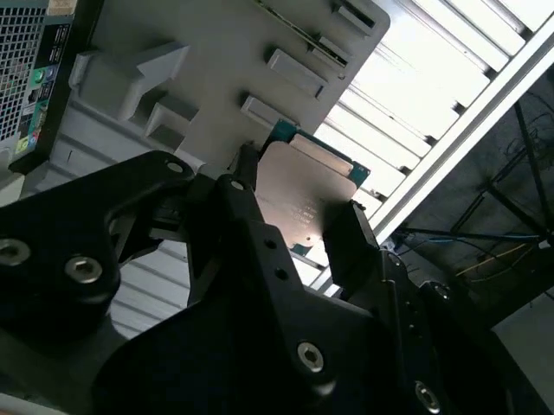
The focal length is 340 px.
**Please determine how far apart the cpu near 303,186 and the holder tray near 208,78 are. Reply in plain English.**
Best guess: 219 mm.

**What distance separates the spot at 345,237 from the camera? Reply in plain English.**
Its depth is about 140 mm.

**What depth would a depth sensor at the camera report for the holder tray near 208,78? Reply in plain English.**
Roughly 316 mm from the viewpoint.

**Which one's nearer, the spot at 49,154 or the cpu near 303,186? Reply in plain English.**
Closer: the cpu near 303,186

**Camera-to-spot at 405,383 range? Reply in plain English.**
About 66 mm from the camera.

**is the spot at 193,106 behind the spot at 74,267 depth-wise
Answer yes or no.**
Yes

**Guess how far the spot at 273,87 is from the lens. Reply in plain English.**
Estimated at 320 mm.

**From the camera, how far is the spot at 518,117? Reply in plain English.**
Roughly 1092 mm.

